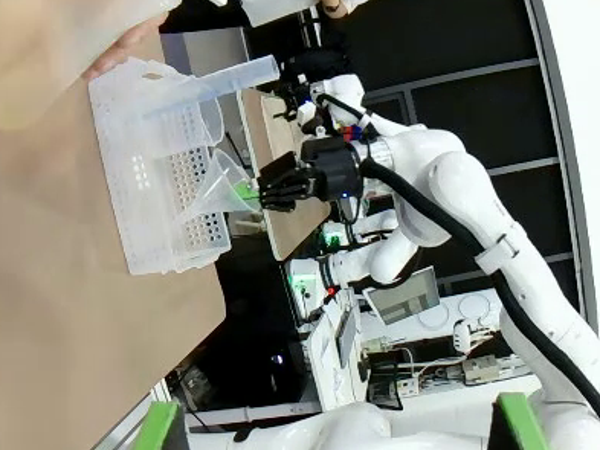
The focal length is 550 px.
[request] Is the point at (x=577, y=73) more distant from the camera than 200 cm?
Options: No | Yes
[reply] Yes
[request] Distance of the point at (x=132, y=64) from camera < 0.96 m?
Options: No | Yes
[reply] Yes
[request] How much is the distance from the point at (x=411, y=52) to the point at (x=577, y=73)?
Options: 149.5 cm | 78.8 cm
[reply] 149.5 cm
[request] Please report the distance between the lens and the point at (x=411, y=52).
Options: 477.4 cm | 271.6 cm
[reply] 477.4 cm
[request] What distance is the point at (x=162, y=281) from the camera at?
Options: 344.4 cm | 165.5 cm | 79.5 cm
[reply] 79.5 cm
